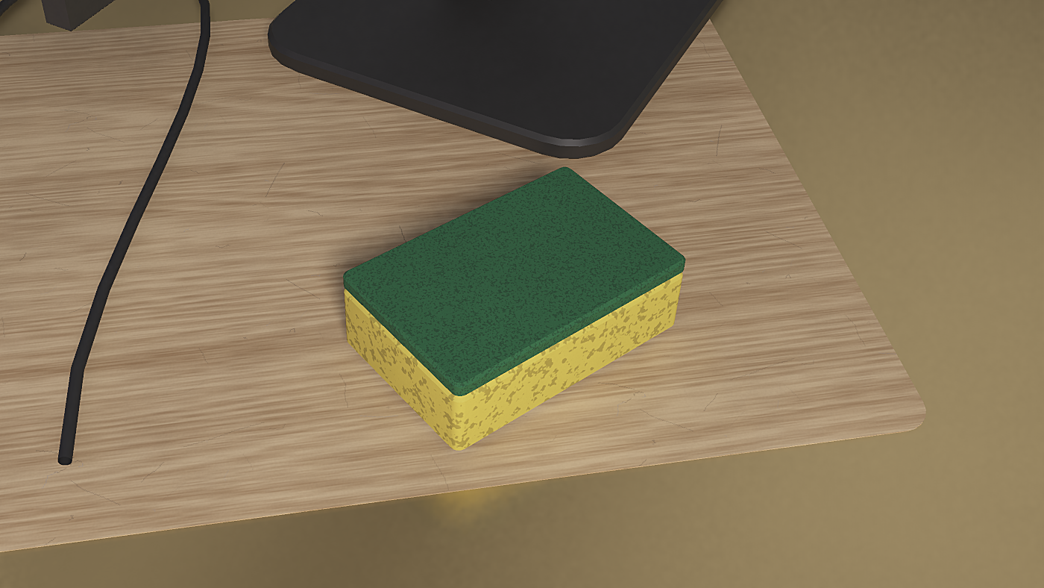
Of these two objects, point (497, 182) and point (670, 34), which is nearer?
point (497, 182)

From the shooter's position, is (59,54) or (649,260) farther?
(59,54)

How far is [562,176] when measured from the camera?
0.487 metres

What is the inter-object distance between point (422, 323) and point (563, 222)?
7.0 cm

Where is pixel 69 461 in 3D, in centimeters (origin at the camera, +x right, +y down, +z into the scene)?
(-14.4, 5.3, 42.3)

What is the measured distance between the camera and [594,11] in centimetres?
61.3

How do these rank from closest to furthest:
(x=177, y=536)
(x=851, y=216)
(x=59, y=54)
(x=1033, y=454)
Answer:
(x=177, y=536), (x=1033, y=454), (x=851, y=216), (x=59, y=54)

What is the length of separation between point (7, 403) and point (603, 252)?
20.5 cm

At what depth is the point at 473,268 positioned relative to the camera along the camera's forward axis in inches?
17.66

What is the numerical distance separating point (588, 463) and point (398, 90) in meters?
0.205

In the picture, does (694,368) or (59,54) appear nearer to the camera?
(694,368)

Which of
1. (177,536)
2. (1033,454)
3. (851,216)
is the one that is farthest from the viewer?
(851,216)

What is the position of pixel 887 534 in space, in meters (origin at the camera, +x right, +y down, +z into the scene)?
(0.115, 0.076, 0.419)

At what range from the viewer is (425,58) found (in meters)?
0.579

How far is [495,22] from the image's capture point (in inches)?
23.72

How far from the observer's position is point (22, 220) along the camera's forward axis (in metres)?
0.505

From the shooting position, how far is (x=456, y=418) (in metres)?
0.421

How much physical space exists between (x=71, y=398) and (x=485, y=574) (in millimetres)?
150

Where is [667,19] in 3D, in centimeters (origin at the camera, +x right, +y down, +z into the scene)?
(6.7, -12.6, 61.1)

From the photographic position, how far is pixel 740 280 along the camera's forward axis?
19.69 inches

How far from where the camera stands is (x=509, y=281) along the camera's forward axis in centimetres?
44.5
